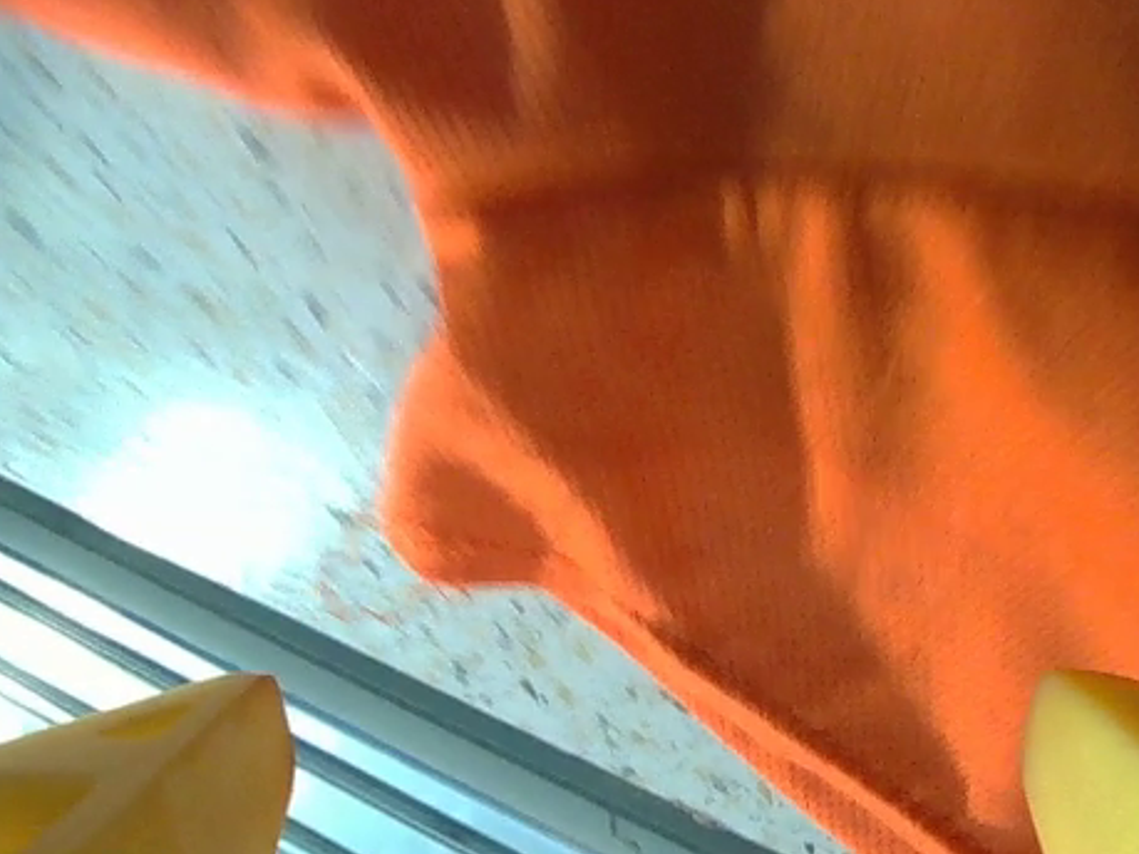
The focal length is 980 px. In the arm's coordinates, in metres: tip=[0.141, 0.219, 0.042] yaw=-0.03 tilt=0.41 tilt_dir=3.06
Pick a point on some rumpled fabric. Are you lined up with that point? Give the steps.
Rumpled fabric: pixel (837, 378)
Going straight down, the gripper lands at: (762, 532)
Error right in the picture ≈ 0.008 m
Error up in the picture ≈ 0.022 m
Picture right, in the arm's axes = (cos(yaw), sin(yaw)) = (cos(-0.03), sin(-0.03)) = (1.000, -0.030)
Picture up, in the arm's axes = (-sin(yaw), cos(yaw)) = (0.030, 1.000)
Move = error right × picture right + error up × picture up = 0.008 × (1.000, -0.030) + 0.022 × (0.030, 1.000) = (0.009, 0.022) m
New position = tip + move = (0.141, 0.219) + (0.009, 0.022) = (0.150, 0.241) m
Distance to move = √(0.009² + 0.022²) = 0.024 m
Lined up (within 0.02 m)? 0.024 ≥ 0.02, so no
